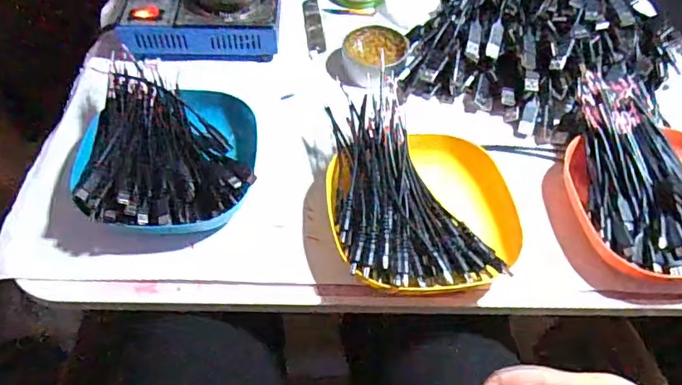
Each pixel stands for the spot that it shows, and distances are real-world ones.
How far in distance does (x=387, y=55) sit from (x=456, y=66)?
0.232ft

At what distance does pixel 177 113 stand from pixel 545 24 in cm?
33.2

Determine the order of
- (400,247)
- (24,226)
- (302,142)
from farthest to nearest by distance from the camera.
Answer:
1. (302,142)
2. (24,226)
3. (400,247)

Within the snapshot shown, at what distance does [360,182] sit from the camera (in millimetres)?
403

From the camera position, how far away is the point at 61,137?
0.469 metres

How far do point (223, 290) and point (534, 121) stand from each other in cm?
30.3

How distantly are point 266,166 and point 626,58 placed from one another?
327mm

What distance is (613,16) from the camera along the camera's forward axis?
0.480m

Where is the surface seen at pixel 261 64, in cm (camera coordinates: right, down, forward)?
(-7.8, -12.6, 53.1)

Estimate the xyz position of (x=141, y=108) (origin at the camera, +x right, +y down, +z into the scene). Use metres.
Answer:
(-0.163, -0.068, 0.443)

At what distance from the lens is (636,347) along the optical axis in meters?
0.496

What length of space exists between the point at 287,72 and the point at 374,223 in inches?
8.62

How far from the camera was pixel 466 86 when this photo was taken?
0.506 m

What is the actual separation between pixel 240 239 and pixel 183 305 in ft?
0.210

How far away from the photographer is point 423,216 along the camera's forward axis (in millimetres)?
401

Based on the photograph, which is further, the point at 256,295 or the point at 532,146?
the point at 532,146

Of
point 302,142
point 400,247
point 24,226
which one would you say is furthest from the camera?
point 302,142

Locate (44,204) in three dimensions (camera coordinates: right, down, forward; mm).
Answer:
(-234, 9, 428)

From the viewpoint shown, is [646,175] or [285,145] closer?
[646,175]

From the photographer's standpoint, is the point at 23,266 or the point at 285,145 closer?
the point at 23,266

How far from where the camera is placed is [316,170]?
0.460 metres

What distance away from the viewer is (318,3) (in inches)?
23.53

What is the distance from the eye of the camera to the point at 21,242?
40.5 cm
